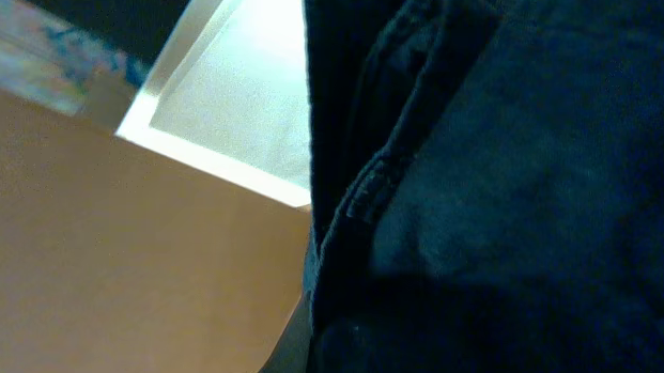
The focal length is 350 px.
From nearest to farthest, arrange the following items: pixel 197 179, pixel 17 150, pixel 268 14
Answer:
1. pixel 268 14
2. pixel 17 150
3. pixel 197 179

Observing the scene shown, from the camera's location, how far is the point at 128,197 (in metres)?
0.552

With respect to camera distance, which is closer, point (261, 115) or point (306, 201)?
point (261, 115)

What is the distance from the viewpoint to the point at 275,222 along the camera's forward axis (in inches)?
27.70

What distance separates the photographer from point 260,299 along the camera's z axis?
0.649 metres

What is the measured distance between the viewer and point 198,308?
0.583m

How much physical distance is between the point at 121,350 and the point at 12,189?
0.268 metres

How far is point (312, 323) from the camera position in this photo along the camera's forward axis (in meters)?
0.073

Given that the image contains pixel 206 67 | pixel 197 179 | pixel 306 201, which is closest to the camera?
pixel 206 67

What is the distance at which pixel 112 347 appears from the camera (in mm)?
502

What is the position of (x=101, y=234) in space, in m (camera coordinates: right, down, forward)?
(-0.346, 0.072, 0.518)

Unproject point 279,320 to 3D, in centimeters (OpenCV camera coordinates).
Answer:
(-10.0, 25.5, 66.2)

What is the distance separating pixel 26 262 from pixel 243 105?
0.354 meters

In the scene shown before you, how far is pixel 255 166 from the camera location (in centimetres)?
62.4

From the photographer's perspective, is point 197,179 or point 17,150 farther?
point 197,179

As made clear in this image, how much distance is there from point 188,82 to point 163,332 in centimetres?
38.6

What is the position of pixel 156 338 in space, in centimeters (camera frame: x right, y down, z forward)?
(-27.3, 23.6, 53.8)

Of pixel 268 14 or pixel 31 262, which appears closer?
pixel 268 14

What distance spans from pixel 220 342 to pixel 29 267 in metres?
0.296

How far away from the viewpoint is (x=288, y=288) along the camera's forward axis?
2.259 ft

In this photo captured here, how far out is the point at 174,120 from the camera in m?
0.517

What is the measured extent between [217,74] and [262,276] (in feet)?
1.281

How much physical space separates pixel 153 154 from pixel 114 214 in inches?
4.57
